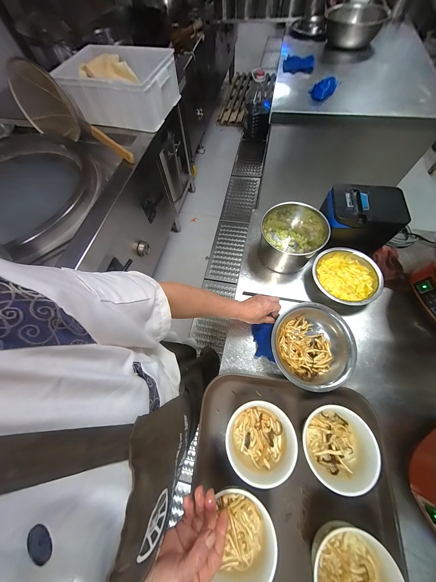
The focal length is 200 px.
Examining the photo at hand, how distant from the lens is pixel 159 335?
1.080 ft

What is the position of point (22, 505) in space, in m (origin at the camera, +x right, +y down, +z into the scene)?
(-0.125, 0.137, 0.125)

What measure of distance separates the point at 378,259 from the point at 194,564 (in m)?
0.708

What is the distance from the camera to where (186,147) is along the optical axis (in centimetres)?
158.3

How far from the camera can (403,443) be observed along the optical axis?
0.461 meters

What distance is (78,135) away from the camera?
0.966 metres

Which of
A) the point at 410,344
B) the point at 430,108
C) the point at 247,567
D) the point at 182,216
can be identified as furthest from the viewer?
the point at 182,216

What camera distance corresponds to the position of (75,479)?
149 millimetres

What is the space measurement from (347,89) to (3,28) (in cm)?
182.3

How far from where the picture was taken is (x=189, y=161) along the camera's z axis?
174.5cm

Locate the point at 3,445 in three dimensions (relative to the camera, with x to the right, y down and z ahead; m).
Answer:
(-0.137, 0.098, 0.124)

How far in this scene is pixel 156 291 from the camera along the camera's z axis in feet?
1.075

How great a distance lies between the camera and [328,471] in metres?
0.367

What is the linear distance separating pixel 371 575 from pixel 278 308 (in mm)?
457

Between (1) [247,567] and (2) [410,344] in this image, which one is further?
(2) [410,344]

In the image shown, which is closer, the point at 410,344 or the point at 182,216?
the point at 410,344

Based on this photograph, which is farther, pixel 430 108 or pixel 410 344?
pixel 430 108

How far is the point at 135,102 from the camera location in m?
0.918

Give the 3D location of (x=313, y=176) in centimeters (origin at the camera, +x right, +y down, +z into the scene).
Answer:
(69.4, -83.1, 142.1)

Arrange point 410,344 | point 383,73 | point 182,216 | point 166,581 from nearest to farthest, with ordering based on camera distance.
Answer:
point 166,581 < point 410,344 < point 383,73 < point 182,216

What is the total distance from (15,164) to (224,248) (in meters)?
1.296

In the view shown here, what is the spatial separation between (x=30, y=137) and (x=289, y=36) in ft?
6.258

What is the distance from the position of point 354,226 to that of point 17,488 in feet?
2.254
